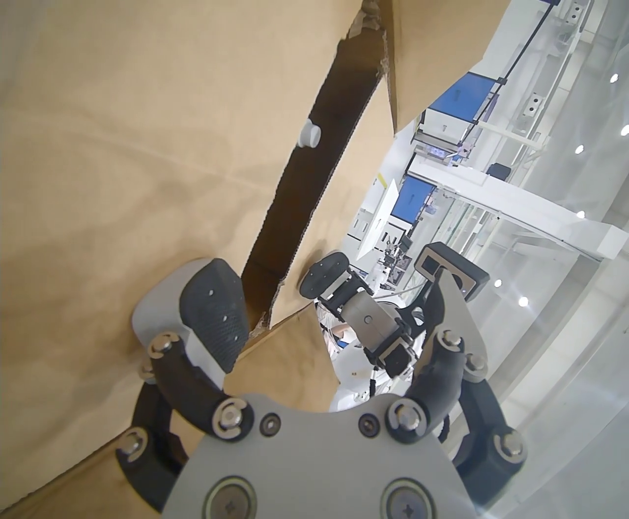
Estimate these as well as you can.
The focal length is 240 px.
Query: Which of the two, pixel (354, 36) or pixel (496, 162), is further from the camera? Answer in a sentence.
Result: When pixel (354, 36) and pixel (496, 162) are compared by camera distance, the farther is pixel (496, 162).
Query: Which of the two, pixel (488, 63) or pixel (222, 397), is further from the camera? Answer in a sentence.
Result: When pixel (488, 63) and pixel (222, 397) are compared by camera distance, the farther is pixel (488, 63).
Query: Which of the two, pixel (204, 416) or pixel (408, 176), is further from the camera? Answer in a sentence.
Result: When pixel (204, 416) and pixel (408, 176) are compared by camera distance, the farther is pixel (408, 176).
Query: How far is pixel (574, 355) from me, looking through this camera? Answer in a sentence.
Result: Pixel (574, 355) appears at a camera distance of 3.88 m.
Query: Pixel (354, 36) from pixel (496, 162), distance? Answer in a sentence.
Result: Pixel (354, 36) and pixel (496, 162) are 6.78 m apart.
